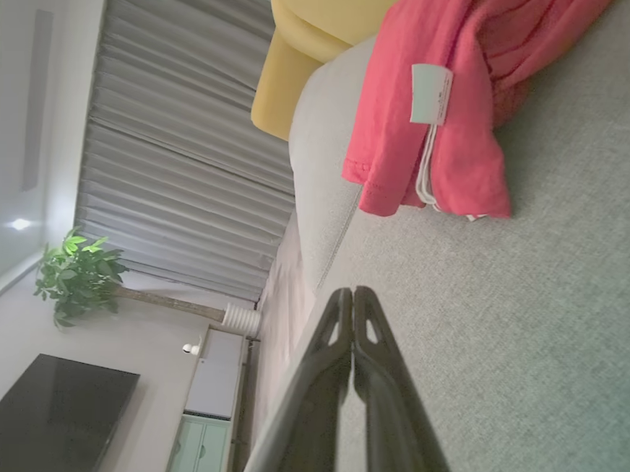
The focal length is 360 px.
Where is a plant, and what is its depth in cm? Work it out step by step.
Pixel: (79, 275)
Edge pixels: (68, 326), (89, 243)
Size in pixels = sqrt((89 - 68)^2 + (326 - 243)^2) = 86 px
True size: about 74.7 cm
Depth = focal length * true size / size in pixels = 360 * 74.7 / 86 = 312.7 cm
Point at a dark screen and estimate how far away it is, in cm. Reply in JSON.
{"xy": [42, 429], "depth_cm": 212.2}
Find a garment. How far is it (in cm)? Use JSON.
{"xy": [457, 91], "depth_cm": 16.9}
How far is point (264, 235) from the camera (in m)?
4.013
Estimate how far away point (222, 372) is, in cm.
276.2
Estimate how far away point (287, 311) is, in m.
2.530
